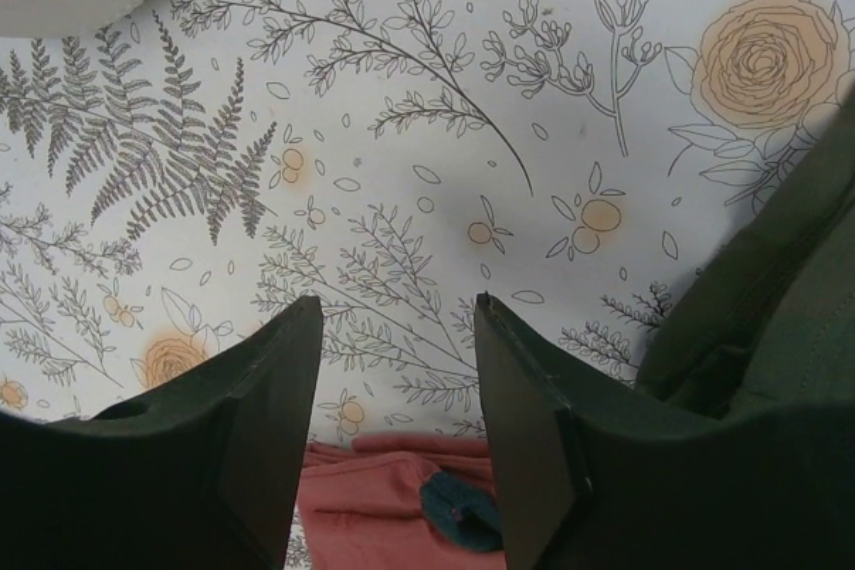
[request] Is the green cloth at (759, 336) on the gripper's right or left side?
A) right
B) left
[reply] A
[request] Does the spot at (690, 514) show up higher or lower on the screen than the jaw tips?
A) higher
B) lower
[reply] B
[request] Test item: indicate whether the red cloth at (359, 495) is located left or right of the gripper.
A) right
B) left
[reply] B
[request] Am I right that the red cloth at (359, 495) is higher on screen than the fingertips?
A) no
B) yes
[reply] A
